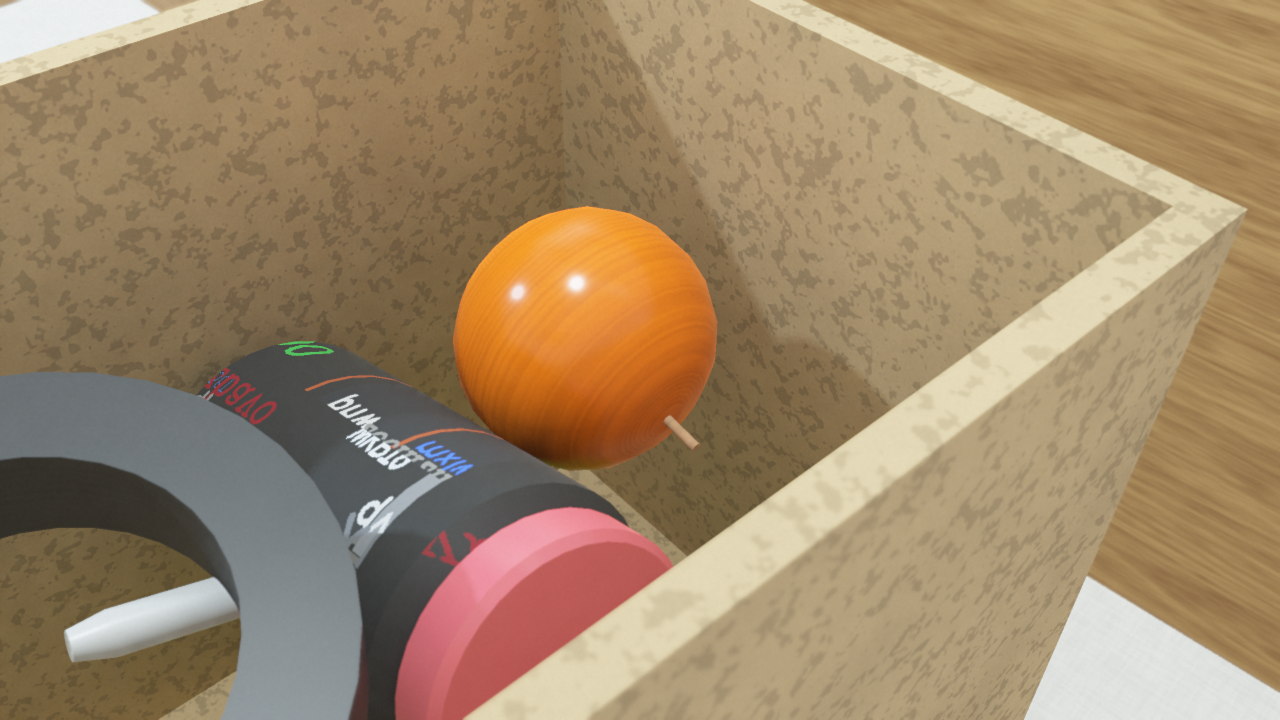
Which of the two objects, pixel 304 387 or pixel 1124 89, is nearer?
pixel 304 387

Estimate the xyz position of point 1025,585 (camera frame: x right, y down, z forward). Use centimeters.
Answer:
(8.2, 4.8, 25.1)

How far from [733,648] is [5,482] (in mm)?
137

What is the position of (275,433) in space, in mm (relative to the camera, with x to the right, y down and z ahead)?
(-85, 17, 277)

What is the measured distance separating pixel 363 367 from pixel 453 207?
64 mm

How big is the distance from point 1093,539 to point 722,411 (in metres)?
0.124

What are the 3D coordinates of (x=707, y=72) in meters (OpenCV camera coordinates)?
(0.017, -0.073, 0.298)

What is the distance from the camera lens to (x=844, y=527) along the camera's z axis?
0.162 meters

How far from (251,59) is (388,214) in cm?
6.5

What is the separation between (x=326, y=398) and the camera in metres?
0.283

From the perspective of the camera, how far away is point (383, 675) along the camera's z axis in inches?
8.90

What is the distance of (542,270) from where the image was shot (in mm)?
266

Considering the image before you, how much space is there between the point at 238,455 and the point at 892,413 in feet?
0.380

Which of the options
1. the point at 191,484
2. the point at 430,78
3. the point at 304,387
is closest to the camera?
the point at 191,484

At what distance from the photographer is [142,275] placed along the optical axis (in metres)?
0.288

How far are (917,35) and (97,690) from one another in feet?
1.852

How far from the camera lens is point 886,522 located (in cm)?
17.2

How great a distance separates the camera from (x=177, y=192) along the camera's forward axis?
0.928ft

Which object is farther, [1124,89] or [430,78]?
[1124,89]

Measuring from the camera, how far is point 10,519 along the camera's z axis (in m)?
0.219

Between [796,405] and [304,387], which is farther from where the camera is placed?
[796,405]

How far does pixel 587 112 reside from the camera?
34.7 cm

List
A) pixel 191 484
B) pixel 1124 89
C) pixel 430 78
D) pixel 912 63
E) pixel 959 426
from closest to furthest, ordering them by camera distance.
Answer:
1. pixel 959 426
2. pixel 191 484
3. pixel 912 63
4. pixel 430 78
5. pixel 1124 89
